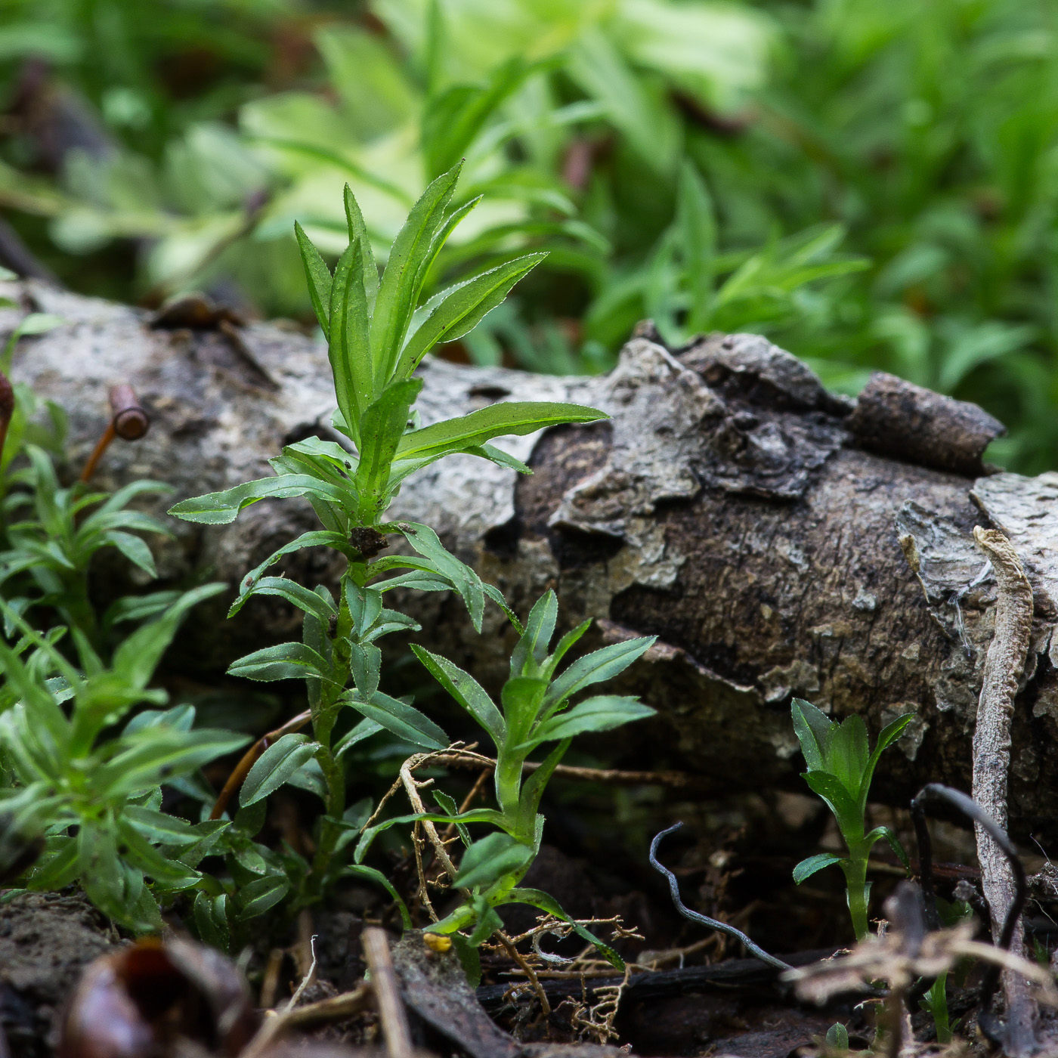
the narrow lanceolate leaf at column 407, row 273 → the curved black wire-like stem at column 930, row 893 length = 3cm
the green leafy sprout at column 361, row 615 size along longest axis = 3cm
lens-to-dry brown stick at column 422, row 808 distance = 5cm
